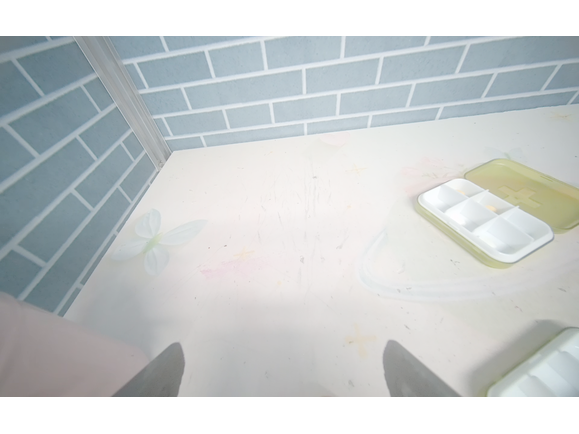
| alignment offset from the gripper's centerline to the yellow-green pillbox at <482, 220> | 7.8 inches to the right and 0.2 inches up. |
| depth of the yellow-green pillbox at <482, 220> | 7.9 inches. |
